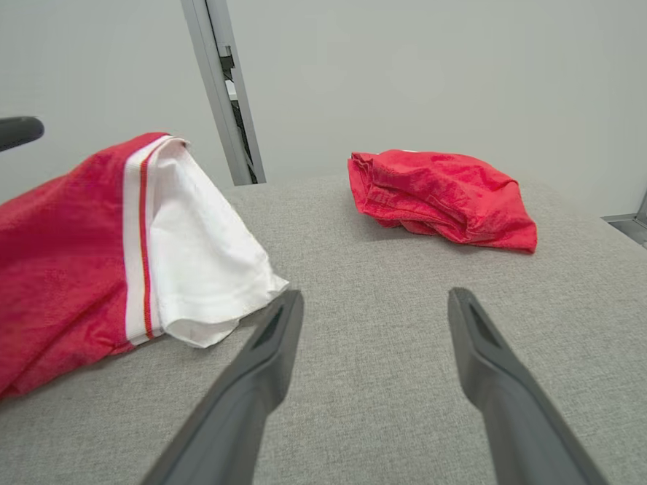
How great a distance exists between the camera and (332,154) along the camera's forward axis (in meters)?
0.777

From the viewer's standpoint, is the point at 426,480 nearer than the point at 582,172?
Yes

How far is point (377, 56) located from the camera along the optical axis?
684 mm

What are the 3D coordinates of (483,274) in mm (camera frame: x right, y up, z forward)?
(123, -25, 263)

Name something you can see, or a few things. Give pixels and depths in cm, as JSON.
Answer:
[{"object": "garment", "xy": [35, 269], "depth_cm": 22.2}]

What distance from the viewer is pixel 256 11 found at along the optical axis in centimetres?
64.8

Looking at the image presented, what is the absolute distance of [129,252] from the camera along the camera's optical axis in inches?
9.63

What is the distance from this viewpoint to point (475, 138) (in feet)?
2.505

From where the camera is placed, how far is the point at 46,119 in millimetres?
702

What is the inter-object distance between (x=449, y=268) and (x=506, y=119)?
62.3cm

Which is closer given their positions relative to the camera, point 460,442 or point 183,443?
point 183,443

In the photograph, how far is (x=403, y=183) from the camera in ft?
0.954

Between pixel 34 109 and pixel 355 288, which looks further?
pixel 34 109

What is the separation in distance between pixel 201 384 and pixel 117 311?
0.074 meters

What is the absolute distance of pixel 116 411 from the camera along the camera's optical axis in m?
0.200

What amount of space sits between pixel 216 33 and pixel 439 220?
1.901 feet

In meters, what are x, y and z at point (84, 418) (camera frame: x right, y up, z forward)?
(-0.127, -0.094, 0.198)

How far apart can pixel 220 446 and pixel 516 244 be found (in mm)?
282
